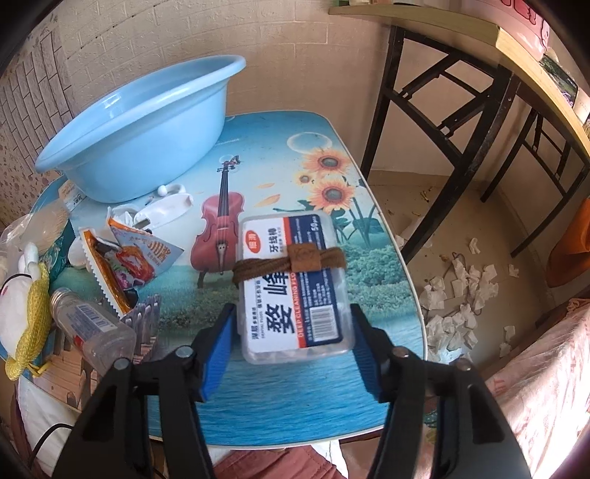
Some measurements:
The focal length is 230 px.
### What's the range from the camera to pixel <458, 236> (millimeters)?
Approximately 825 mm.

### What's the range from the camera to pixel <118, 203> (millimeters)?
Approximately 179 mm.

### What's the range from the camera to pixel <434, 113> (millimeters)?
Approximately 631 mm.

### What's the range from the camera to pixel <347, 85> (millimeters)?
Approximately 574 mm.

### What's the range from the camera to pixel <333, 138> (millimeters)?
Approximately 234 mm.

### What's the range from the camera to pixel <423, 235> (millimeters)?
Approximately 463 mm.

